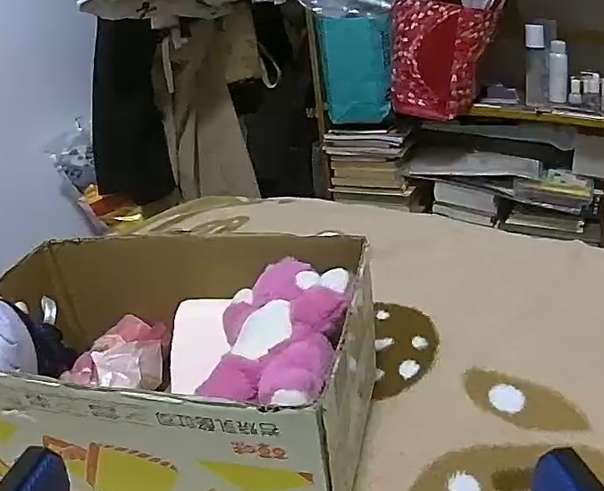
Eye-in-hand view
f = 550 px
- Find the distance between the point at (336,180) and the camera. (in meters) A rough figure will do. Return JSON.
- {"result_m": 1.3}
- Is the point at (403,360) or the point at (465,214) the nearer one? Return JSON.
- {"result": "point at (403,360)"}
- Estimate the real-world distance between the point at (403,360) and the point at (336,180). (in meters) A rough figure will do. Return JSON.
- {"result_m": 1.0}
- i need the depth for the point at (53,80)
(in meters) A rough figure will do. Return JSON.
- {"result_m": 1.3}
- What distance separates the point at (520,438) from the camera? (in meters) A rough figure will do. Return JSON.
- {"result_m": 0.3}
